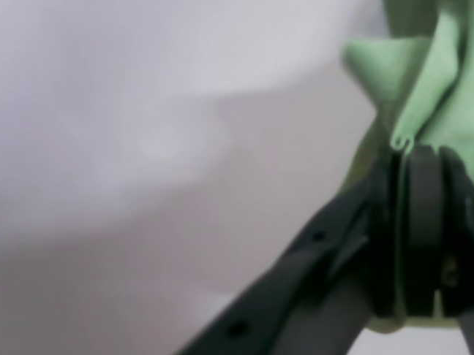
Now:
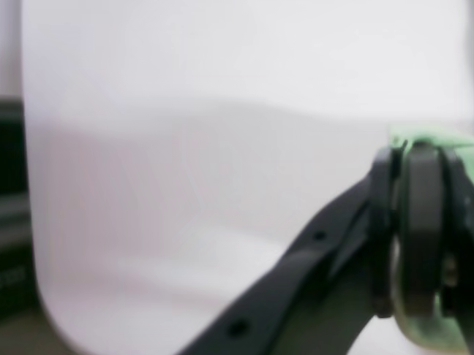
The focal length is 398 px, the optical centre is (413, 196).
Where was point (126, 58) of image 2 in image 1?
out of view
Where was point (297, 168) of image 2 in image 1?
[133, 118]
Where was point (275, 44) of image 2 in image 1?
[103, 0]
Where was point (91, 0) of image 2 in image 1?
out of view
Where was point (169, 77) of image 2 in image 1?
[1, 50]
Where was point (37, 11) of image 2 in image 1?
out of view
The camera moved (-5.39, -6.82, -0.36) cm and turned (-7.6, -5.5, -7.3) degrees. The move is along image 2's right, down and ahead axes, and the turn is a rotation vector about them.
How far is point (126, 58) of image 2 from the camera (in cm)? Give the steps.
In image 1: out of view, so can't triangulate
Estimated depth ≈ 22.9 cm
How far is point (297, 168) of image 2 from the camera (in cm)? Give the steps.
In image 1: (133, 118)
Lens distortion: small
Without the rotation = (133, 118) rotated by (7.6, 5.5, 7.3) degrees = (192, 35)
Parallax in y = 35 − 168 = -133 px
Pixels from centre = 35 − 196 = -161 px
Depth = (focal length × move down − pixels from centre × move ahead) / parallax = (398 × (-6.82) − (-161) × (-0.36)) / (-133) = (-2714.36 − 57.96) / (-133) = -2772.32 / (-133) = 20.8 cm
